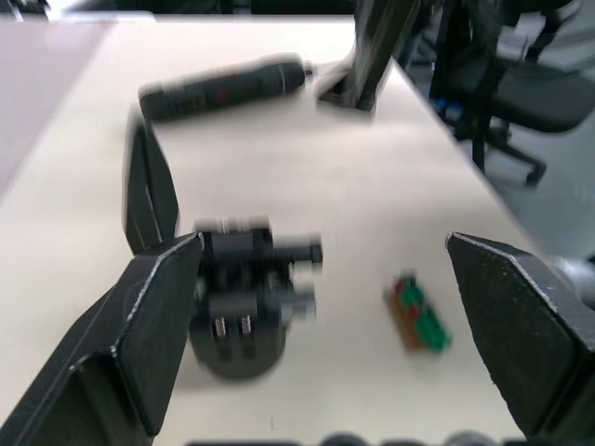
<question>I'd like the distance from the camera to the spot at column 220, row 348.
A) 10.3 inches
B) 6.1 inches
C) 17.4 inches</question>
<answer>B</answer>
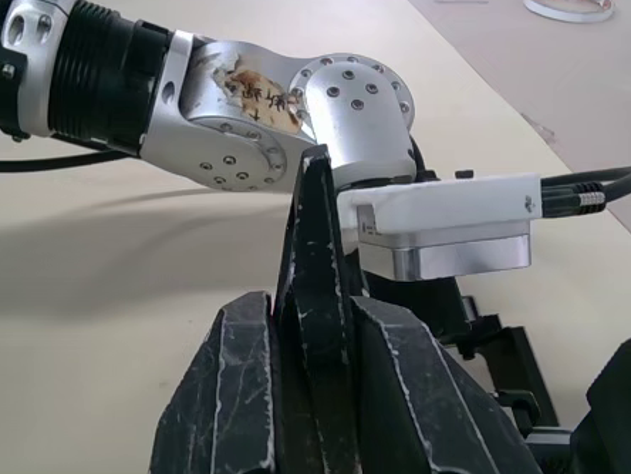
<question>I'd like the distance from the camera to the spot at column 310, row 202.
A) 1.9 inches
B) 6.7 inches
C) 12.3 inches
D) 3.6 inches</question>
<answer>D</answer>
